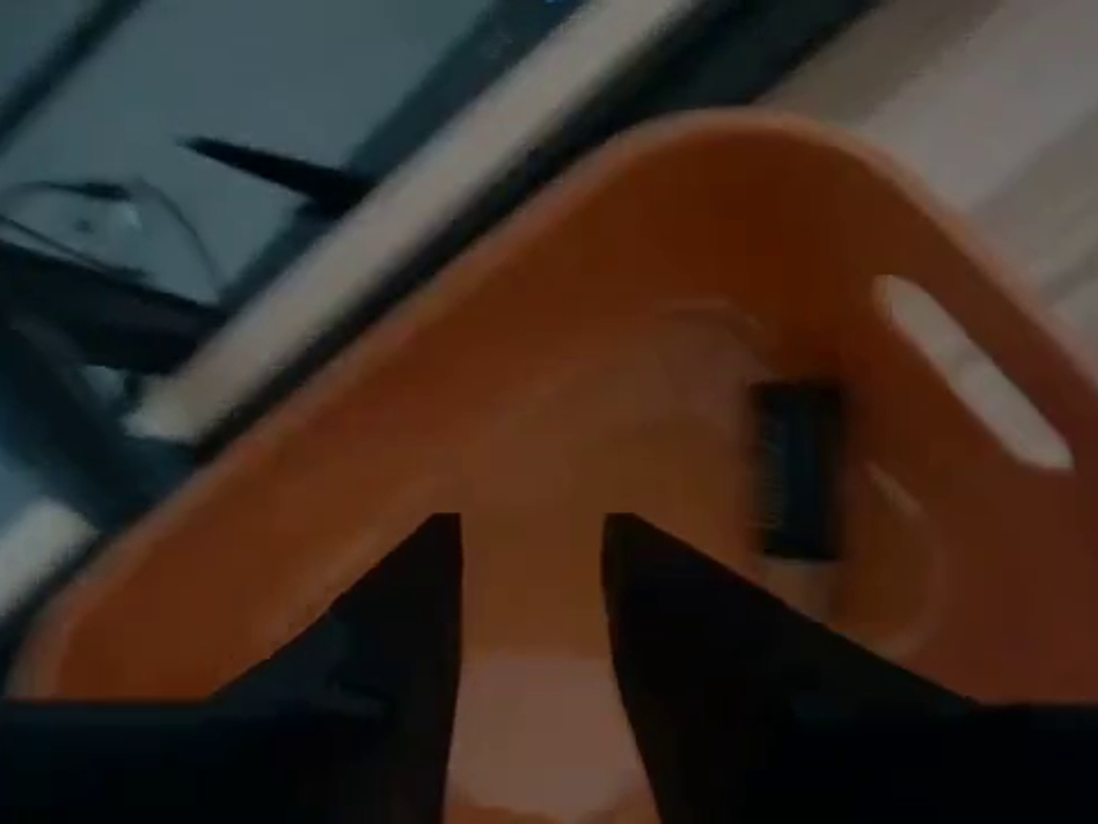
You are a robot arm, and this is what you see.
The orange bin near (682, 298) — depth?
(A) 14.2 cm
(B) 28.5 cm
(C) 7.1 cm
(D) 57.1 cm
(A)
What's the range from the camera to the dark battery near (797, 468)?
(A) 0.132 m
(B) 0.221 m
(A)
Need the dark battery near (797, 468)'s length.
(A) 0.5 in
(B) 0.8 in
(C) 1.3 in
(C)
